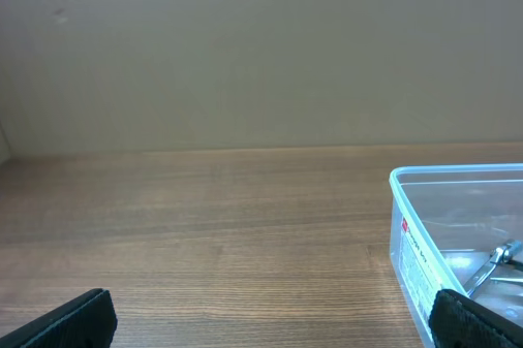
In this picture, the label seen at 421,277 is left of the gripper or right?
a: right
b: left

a

how much further does the gripper need to advance to be level with the label seen at 421,277
a: 24.8 cm
b: 12.7 cm
c: 3.3 cm
d: 6.5 cm

b

